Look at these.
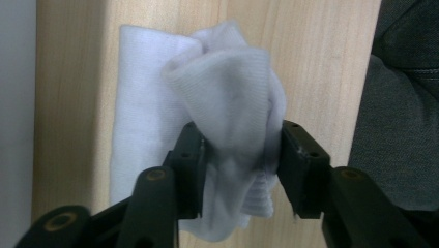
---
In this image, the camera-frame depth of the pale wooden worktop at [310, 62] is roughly 129 millimeters.
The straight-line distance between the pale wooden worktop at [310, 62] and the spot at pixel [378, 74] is 153 millimeters.
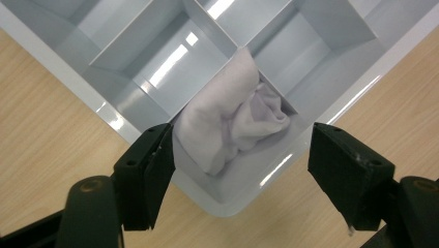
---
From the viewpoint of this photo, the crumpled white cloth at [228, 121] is 155 millimeters away.
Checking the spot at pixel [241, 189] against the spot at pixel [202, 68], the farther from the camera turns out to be the spot at pixel [202, 68].
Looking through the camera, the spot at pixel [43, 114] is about 196 millimeters away.
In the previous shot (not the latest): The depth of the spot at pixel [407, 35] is 220 millimeters.
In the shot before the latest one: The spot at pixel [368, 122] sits 212 millimeters from the camera.
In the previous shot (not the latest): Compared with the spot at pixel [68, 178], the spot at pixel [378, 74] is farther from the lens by 104 millimeters.
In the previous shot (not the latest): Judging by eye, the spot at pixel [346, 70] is 131 millimeters from the camera.
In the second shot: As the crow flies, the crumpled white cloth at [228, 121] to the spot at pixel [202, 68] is 69 millimeters.
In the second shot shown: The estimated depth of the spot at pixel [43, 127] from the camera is 197 millimeters.
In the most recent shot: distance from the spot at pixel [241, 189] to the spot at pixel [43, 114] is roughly 186 millimeters
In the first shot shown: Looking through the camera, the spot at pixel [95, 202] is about 130 millimeters away.
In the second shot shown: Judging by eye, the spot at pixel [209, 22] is 150 millimeters from the camera.
